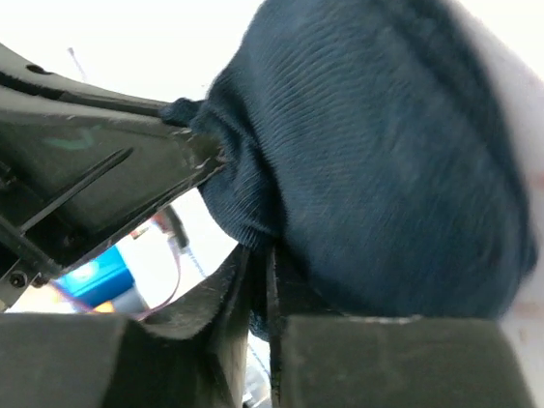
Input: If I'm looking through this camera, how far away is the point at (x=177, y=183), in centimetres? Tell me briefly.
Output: Along the camera's viewing axis, the point at (x=177, y=183) is 14.1 centimeters out.
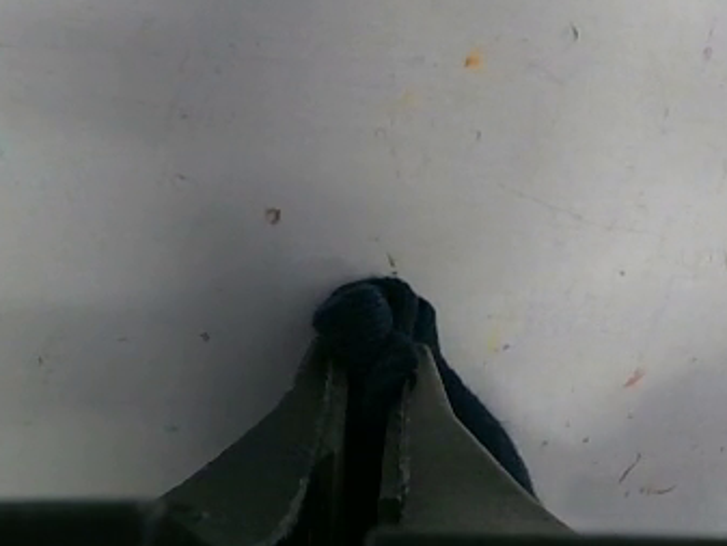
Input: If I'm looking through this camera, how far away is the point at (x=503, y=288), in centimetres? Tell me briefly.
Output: Along the camera's viewing axis, the point at (x=503, y=288) is 16.7 centimeters out.
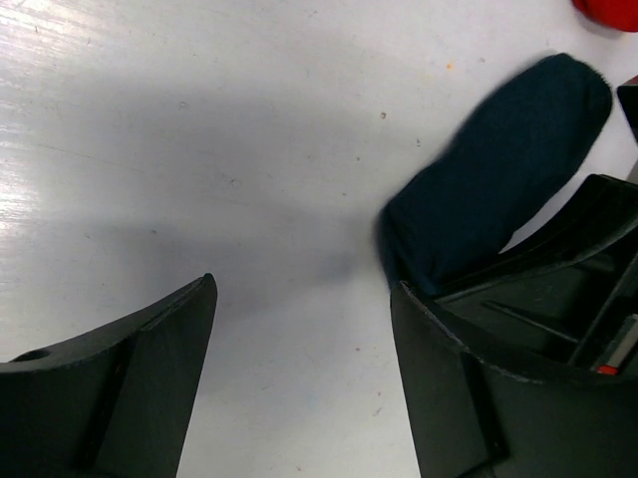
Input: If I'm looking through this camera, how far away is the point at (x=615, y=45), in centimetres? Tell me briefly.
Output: Along the camera's viewing axis, the point at (x=615, y=45) is 23.7 centimeters out.
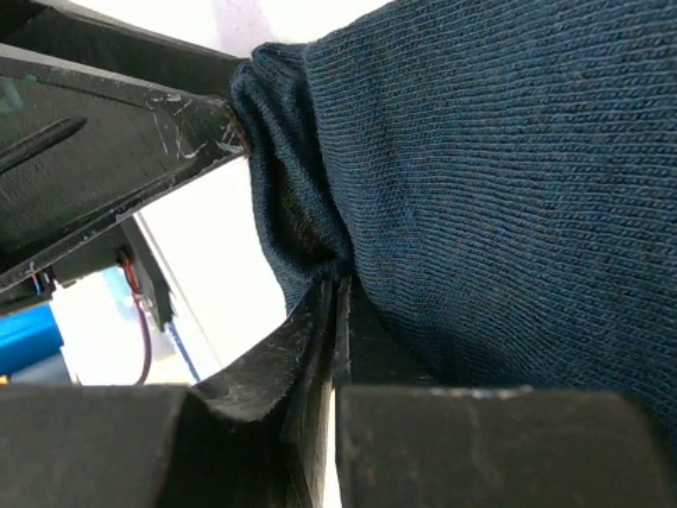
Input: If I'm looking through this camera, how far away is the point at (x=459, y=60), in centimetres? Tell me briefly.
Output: Along the camera's viewing axis, the point at (x=459, y=60) is 8.5 centimeters out.
